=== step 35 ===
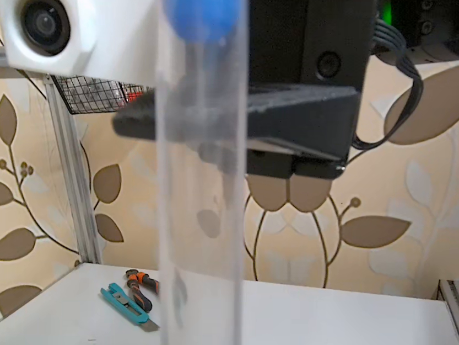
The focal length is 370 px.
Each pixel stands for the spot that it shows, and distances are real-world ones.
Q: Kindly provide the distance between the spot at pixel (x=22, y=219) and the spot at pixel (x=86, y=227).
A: Roughly 15.9 centimeters in a straight line.
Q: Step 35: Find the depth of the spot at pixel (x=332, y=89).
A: Looks like 12.3 centimeters.
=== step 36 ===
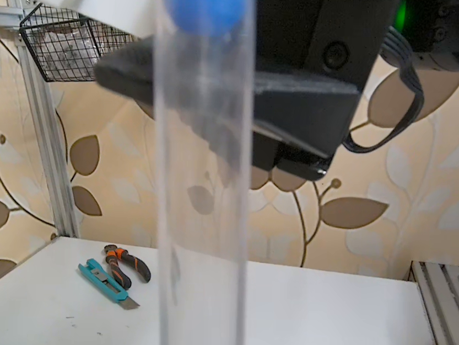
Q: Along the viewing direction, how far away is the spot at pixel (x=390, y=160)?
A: 63.2 centimeters or so.
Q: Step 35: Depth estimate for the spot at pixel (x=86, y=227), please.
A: Roughly 82.8 centimeters from the viewpoint.
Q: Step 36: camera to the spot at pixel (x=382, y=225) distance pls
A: That's 66.1 centimeters.
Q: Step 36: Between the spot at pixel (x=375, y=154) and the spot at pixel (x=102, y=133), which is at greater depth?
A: The spot at pixel (x=102, y=133).
